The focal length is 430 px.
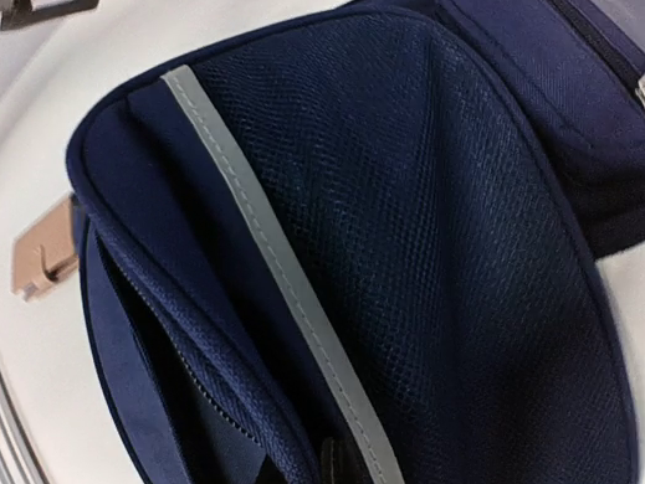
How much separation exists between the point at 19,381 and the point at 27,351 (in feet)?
0.122

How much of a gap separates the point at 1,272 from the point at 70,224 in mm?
161

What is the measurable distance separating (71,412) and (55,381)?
37mm

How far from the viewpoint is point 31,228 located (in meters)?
0.369

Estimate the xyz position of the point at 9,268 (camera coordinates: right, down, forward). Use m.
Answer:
(-0.358, 0.031, 0.399)

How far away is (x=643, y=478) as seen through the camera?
188 mm

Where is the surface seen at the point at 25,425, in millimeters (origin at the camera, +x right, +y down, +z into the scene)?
(-307, 191, 342)

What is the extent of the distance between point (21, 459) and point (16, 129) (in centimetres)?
41.5

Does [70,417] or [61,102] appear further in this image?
[61,102]

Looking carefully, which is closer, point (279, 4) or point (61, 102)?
point (279, 4)

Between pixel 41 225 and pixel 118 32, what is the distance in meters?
0.250

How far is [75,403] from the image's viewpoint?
327 millimetres

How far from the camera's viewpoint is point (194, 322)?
0.252 ft

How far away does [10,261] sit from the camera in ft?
1.315

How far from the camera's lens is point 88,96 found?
0.421m

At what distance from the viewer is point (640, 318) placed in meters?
0.214

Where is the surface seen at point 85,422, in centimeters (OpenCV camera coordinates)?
(-21.1, 16.2, 31.8)

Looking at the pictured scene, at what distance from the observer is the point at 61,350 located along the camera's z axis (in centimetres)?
34.5

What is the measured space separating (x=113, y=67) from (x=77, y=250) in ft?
0.724

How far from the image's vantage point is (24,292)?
354 mm
